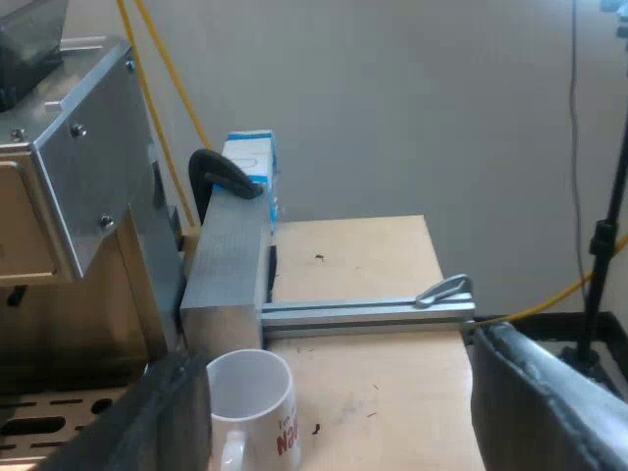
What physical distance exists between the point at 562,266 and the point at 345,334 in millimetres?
1159

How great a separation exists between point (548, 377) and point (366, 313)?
0.576 m

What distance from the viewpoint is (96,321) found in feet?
1.828

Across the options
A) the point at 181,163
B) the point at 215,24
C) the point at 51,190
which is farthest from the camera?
the point at 181,163

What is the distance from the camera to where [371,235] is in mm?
868

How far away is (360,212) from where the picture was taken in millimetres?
1569

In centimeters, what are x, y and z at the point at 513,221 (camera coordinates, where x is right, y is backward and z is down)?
(50.0, -157.8, -6.5)

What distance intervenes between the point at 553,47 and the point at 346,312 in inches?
38.66

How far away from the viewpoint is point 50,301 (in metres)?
0.541

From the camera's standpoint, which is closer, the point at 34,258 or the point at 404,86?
the point at 34,258

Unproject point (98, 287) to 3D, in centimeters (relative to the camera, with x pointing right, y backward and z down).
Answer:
(-20.0, -53.8, 3.7)

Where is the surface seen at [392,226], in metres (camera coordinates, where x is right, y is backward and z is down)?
(0.102, -0.886, -0.029)

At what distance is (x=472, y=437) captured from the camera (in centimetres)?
55.4

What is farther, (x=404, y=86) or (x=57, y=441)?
(x=404, y=86)

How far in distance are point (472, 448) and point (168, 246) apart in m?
0.352

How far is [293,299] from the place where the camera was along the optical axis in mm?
746

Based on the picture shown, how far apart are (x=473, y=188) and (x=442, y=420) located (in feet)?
3.418

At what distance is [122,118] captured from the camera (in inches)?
19.68

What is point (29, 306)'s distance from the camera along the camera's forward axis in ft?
1.782

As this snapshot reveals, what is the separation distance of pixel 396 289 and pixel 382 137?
2.555 ft

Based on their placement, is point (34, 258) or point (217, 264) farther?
point (217, 264)

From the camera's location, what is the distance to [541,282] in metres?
1.680

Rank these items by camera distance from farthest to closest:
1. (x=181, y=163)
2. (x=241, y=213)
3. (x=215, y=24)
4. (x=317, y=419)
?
(x=181, y=163) → (x=215, y=24) → (x=241, y=213) → (x=317, y=419)
